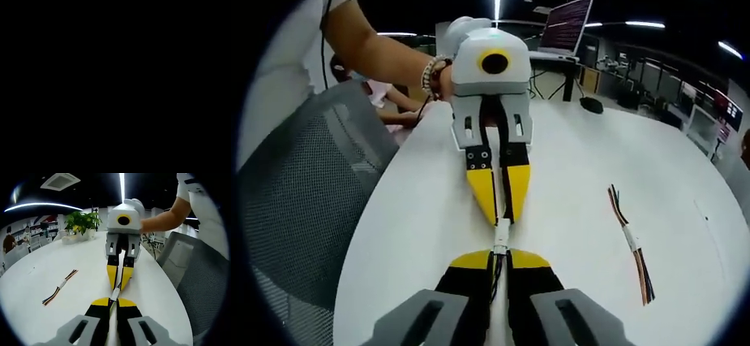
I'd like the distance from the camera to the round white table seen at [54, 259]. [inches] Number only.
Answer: 12.2
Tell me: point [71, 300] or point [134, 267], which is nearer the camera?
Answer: point [71, 300]
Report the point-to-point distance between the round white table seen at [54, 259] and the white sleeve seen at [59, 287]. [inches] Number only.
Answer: 9.7
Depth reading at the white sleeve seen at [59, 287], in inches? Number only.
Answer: 6.1
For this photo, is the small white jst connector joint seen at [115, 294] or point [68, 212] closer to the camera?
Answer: small white jst connector joint seen at [115, 294]
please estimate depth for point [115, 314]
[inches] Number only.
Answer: 4.6
